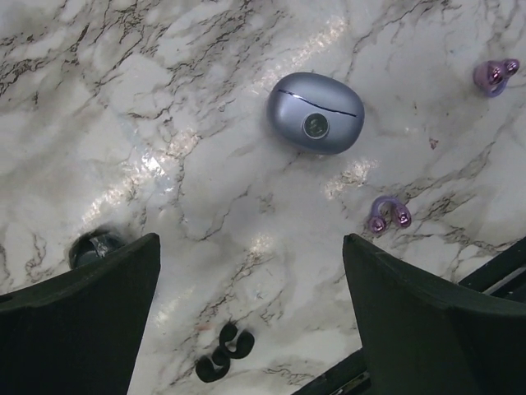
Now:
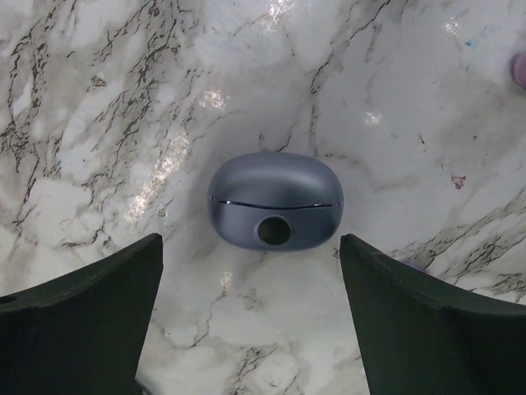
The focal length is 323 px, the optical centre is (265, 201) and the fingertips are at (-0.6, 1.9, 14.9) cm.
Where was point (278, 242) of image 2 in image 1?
[316, 135]
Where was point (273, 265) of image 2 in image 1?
[293, 176]
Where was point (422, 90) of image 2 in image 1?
[420, 72]
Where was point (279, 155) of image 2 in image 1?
[328, 78]
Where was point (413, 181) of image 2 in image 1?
[405, 134]
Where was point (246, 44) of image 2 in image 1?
[320, 7]
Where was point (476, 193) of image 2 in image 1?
[443, 156]
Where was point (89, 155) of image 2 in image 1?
[183, 47]
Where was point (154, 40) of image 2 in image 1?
out of view
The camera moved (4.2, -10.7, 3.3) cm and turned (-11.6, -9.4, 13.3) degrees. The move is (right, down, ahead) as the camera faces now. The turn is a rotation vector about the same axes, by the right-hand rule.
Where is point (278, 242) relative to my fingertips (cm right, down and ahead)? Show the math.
Match in image 1: (316, 135)
Lens distortion: small
Corrected for the turn = (316, 135) rotated by (11.6, 9.4, -13.3) degrees = (351, 41)
Disparity in y = 41 - 242 = -201 px
Pixels from centre = 41 - 201 = -160 px
Depth = (focal length * move down - pixels from centre * move ahead) / disparity = (323 * (-10.7) - (-160) * 3.3) / (-201) = (-3456.1 - (-528)) / (-201) = -2928.1 / (-201) = 14.6 cm
Right of the camera = (x - centre x) * depth / focal length = (278 - 265) * 14.6 / 323 = 0.6 cm
Down from the camera = (y - centre y) * depth / focal length = (242 - 201) * 14.6 / 323 = 1.9 cm
From the fingertips = (right, down, depth) - fingertips = (0.6, 1.9, 14.6) - (-0.6, 1.9, 14.9) = (1.2, 0.0, -0.3) cm
Between the fingers? yes
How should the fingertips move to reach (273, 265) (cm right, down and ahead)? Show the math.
Match in image 1: (293, 176)
Lens distortion: small
Corrected for the turn = (293, 176) rotated by (11.6, 9.4, -13.3) degrees = (335, 94)
Disparity in y = 94 - 265 = -171 px
Pixels from centre = 94 - 201 = -107 px
Depth = (focal length * move down - pixels from centre * move ahead) / disparity = (323 * (-10.7) - (-107) * 3.3) / (-171) = (-3456.1 - (-353.1)) / (-171) = -3103 / (-171) = 18.1 cm
Right of the camera = (x - centre x) * depth / focal length = (273 - 265) * 18.1 / 323 = 0.4 cm
Down from the camera = (y - centre y) * depth / focal length = (265 - 201) * 18.1 / 323 = 3.6 cm
From the fingertips = (right, down, depth) - fingertips = (0.4, 3.6, 18.1) - (-0.6, 1.9, 14.9) = (1.0, 1.7, 3.2) cm
Between the fingers? no
